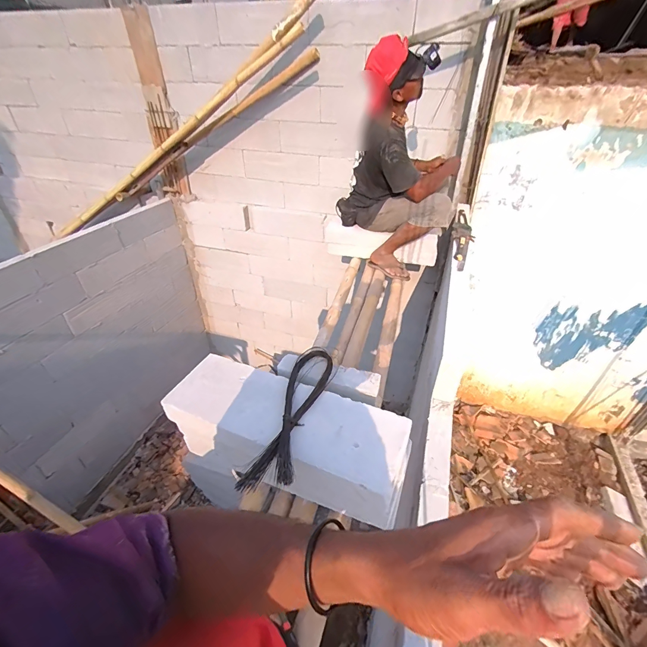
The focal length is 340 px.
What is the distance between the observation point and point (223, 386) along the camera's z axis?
0.943 meters

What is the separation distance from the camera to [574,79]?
6.716 ft

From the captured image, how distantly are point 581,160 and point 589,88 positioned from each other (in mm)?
399

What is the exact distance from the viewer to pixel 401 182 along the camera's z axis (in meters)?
1.666

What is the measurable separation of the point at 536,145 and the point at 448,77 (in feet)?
2.418

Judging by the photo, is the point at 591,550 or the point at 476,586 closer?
the point at 476,586

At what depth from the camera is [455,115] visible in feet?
7.076

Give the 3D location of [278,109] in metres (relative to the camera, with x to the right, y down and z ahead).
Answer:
(-0.330, -1.553, 2.491)

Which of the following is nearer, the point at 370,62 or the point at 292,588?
the point at 292,588

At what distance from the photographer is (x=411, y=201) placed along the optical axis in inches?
66.71

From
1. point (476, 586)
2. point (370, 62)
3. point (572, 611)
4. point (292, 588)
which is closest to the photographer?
point (572, 611)

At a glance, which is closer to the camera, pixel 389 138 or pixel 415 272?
pixel 389 138

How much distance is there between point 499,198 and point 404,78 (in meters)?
1.392

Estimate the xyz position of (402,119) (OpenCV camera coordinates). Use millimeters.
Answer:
(362, -938, 1575)

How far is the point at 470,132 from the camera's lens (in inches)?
80.16

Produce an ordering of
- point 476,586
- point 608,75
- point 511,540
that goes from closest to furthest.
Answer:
point 476,586
point 511,540
point 608,75

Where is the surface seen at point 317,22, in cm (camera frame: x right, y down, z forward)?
(-3.9, -189.0, 215.3)

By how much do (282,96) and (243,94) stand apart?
27.2 cm

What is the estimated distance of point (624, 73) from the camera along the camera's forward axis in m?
1.947

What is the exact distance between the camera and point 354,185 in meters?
1.827

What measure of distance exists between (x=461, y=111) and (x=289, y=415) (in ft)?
7.353

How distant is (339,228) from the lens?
2189 mm

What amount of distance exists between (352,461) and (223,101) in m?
2.583
